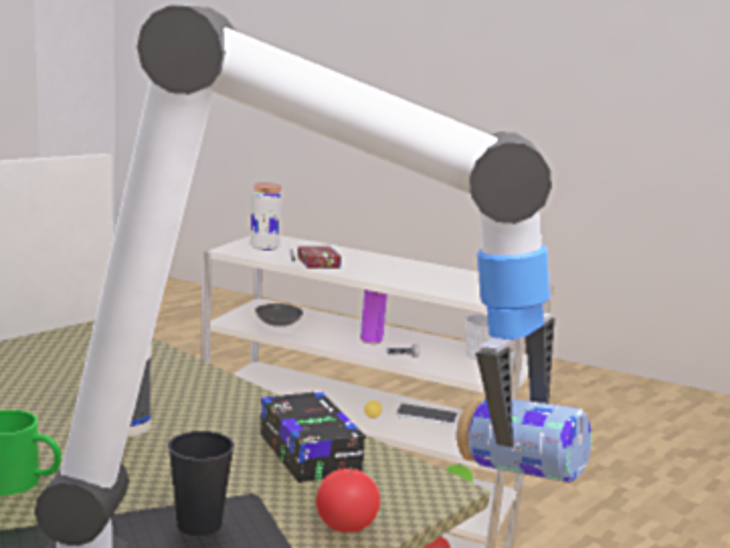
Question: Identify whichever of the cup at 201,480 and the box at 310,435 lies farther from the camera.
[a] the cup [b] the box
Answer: [b] the box

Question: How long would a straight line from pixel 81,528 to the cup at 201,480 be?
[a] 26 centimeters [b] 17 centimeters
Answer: [b] 17 centimeters

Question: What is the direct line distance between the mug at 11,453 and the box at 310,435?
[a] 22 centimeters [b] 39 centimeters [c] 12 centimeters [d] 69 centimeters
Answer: [b] 39 centimeters

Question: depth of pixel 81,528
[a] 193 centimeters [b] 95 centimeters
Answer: [b] 95 centimeters

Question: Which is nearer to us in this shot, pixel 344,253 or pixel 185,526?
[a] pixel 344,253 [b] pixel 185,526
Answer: [b] pixel 185,526

